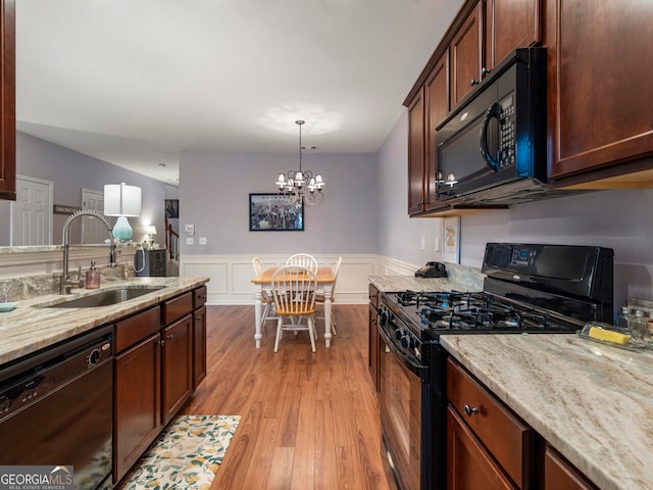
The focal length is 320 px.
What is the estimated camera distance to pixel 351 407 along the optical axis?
2232 millimetres

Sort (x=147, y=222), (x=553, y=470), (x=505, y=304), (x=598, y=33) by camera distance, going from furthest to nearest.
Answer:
(x=147, y=222)
(x=505, y=304)
(x=598, y=33)
(x=553, y=470)

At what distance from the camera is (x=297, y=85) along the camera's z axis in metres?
3.06

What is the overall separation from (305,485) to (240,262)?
4.32 metres

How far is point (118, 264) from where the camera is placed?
2.31 m

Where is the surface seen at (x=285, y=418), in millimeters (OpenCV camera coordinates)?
(-271, 1134, 2111)

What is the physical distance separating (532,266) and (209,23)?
8.12 ft

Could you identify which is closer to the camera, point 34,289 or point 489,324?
point 489,324

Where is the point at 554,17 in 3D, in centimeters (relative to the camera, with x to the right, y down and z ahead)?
(68, -68, 96)

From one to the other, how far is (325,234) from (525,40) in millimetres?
4602

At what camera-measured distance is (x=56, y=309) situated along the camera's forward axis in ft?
4.56

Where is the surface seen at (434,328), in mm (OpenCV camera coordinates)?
(365, 282, 1092)

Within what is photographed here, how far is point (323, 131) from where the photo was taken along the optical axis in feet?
14.4

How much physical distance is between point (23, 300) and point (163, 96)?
2529 millimetres

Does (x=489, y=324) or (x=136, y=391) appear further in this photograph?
(x=136, y=391)

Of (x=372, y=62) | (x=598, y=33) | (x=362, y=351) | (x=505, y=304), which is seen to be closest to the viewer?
(x=598, y=33)

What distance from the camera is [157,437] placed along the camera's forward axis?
6.17ft

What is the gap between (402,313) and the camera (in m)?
1.35

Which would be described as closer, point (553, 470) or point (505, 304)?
point (553, 470)

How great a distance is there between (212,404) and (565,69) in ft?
8.54

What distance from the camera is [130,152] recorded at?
18.8 ft

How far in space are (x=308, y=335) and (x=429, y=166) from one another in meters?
2.56

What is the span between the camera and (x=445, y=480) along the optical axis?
1.02m
